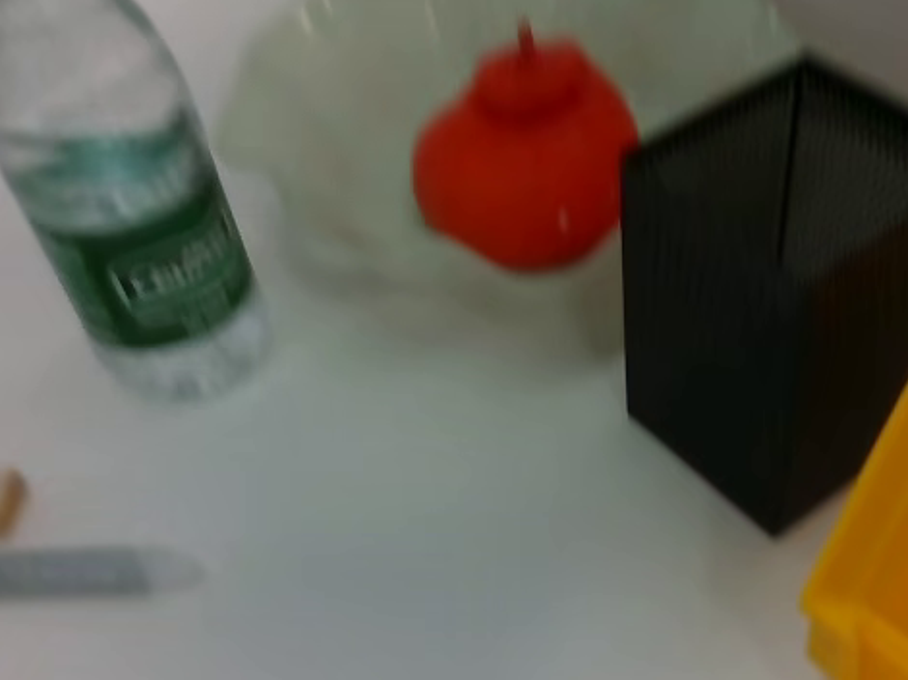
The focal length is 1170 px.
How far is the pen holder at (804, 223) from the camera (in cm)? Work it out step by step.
Actual size ~ 12.3 cm
Opposite edges: (663, 439), (882, 95)
Size in the image = sqrt((882 - 663)**2 + (439 - 95)**2) = 408 px
Depth = focal length * actual size / size in the image = 1170 * 12.3 / 408 = 35.3 cm
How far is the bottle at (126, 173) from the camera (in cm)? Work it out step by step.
Actual size ~ 5.7 cm
Opposite edges: (25, 212), (206, 143)
Size in the image = sqrt((206 - 25)**2 + (212 - 143)**2) = 194 px
Depth = focal length * actual size / size in the image = 1170 * 5.7 / 194 = 34.4 cm
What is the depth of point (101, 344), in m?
0.402
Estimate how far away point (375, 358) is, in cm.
42.9
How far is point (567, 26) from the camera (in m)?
0.514
